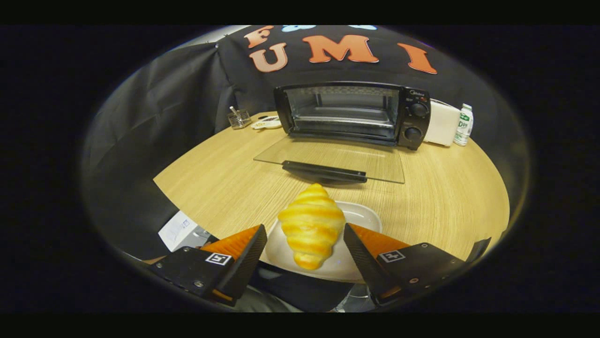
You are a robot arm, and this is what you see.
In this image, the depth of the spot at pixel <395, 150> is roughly 12.9in.
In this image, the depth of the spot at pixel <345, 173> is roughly 8.9in.
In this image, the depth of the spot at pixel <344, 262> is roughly 5.4in.
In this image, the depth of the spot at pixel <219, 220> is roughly 9.3in.
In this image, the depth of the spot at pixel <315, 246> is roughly 5.1in.
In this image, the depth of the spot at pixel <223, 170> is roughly 15.1in.
